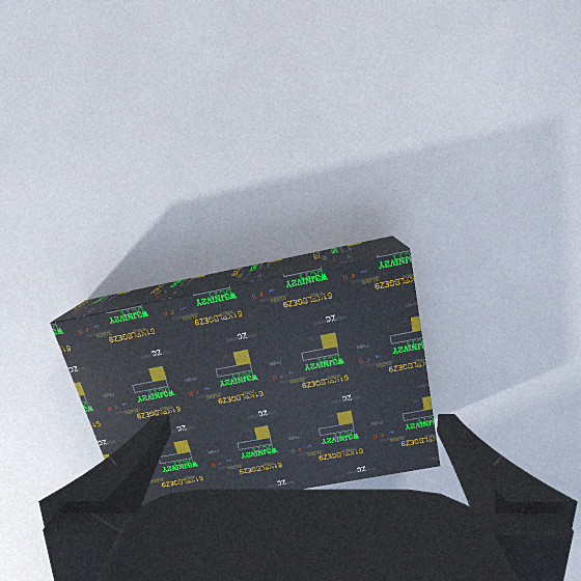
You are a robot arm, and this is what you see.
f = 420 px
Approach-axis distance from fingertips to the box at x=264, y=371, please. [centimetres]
9.2 centimetres
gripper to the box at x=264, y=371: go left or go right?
left
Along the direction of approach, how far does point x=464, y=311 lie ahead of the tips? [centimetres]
13.7 centimetres
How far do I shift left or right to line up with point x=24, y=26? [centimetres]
left: 15.8 centimetres
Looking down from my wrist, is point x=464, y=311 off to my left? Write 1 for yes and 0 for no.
0
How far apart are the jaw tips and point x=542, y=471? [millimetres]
262 millimetres
